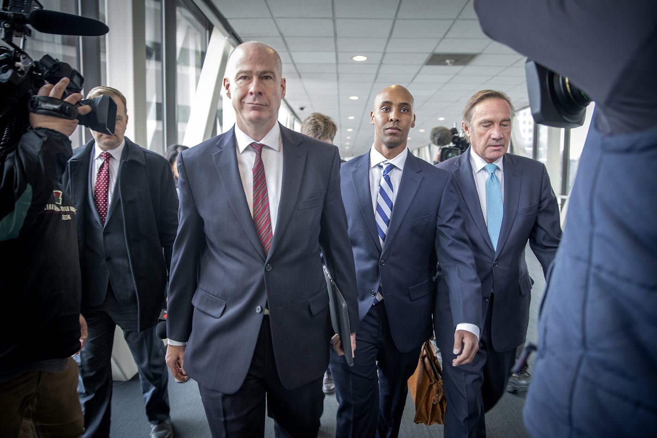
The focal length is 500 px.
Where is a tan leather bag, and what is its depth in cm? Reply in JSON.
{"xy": [427, 388], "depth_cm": 182.9}
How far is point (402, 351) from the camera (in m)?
1.777
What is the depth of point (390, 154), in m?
1.924
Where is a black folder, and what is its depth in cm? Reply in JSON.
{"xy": [338, 315], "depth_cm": 143.8}
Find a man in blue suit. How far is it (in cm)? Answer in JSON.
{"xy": [399, 269], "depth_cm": 175.8}
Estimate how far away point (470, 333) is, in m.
1.600
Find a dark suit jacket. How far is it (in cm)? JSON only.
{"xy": [252, 276], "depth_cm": 135.3}
